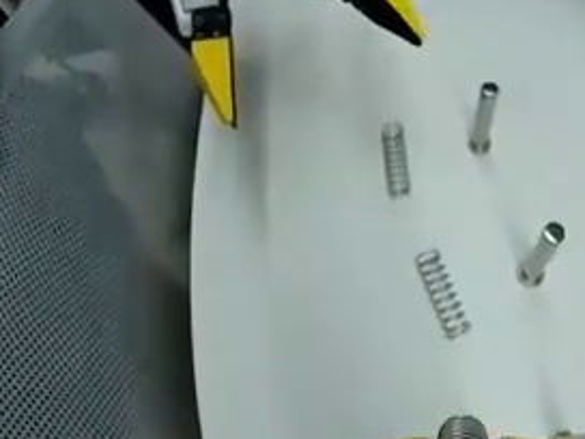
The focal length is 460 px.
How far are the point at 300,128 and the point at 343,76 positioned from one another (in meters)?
0.061

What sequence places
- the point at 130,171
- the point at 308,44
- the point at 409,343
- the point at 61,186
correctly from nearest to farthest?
the point at 409,343, the point at 61,186, the point at 130,171, the point at 308,44

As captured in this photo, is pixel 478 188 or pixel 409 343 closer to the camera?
pixel 409 343

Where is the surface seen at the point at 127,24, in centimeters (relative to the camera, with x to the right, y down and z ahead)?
(-14.9, -15.7, 34.3)

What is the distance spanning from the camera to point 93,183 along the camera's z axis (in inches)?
11.85

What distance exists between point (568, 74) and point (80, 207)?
0.384 meters

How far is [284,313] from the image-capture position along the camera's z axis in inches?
10.66

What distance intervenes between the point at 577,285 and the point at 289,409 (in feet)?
0.610

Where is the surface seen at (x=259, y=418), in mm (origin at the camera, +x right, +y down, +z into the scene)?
(-25, 111, 244)

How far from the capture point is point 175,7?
233 millimetres

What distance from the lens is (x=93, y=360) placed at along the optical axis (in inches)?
9.96

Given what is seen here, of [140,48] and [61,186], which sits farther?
[140,48]

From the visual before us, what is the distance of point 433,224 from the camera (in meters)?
0.274

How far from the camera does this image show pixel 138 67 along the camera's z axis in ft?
1.177

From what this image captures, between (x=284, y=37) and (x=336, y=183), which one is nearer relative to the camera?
(x=336, y=183)

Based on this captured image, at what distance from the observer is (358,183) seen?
0.993 ft

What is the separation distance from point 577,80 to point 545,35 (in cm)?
6.3

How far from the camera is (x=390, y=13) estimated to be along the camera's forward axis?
0.808 feet

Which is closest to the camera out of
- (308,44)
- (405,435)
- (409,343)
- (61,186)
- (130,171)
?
(405,435)

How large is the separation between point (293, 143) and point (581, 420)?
10.45 inches

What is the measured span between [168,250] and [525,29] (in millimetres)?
357

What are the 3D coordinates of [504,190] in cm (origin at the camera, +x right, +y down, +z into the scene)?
(13.7, -2.0, 27.3)

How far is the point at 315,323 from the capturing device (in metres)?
0.262
